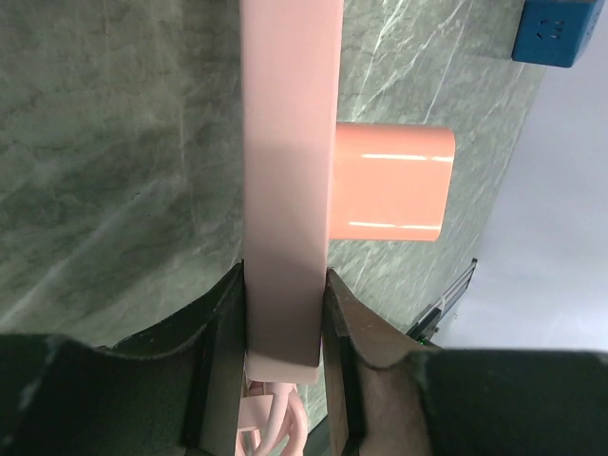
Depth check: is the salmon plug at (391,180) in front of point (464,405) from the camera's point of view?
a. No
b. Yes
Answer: a.
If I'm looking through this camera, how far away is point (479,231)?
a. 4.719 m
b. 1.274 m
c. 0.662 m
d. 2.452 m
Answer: c.
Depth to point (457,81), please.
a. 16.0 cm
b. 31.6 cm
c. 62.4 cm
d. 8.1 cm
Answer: b.
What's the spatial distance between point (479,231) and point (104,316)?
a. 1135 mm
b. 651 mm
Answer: b.
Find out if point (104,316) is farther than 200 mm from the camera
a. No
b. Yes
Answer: a.
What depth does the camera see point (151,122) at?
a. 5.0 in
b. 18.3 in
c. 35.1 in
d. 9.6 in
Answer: a.
